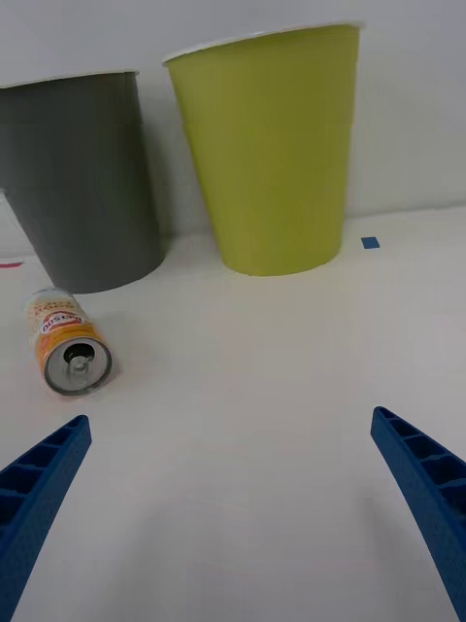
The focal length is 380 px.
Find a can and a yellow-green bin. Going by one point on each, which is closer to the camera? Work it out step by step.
Can: pixel (65, 346), depth ~ 28.2 cm
Yellow-green bin: pixel (269, 141), depth ~ 35.8 cm
Comparison: 28.2 < 35.8
Answer: can
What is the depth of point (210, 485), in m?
0.22
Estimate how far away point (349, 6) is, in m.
0.44
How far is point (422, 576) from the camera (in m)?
0.16
